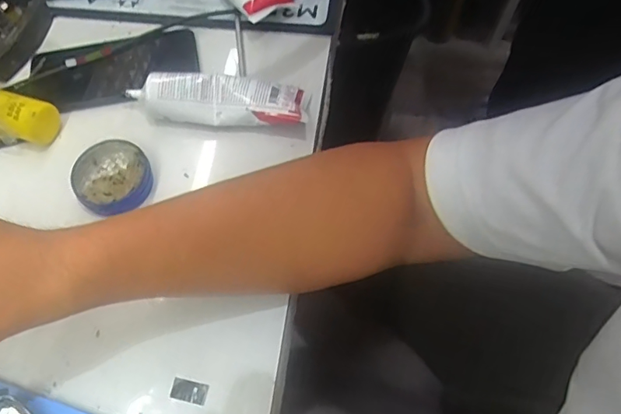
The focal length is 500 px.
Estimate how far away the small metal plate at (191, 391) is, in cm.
33.8
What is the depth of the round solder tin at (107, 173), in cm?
41.5
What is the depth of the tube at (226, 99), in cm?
43.5
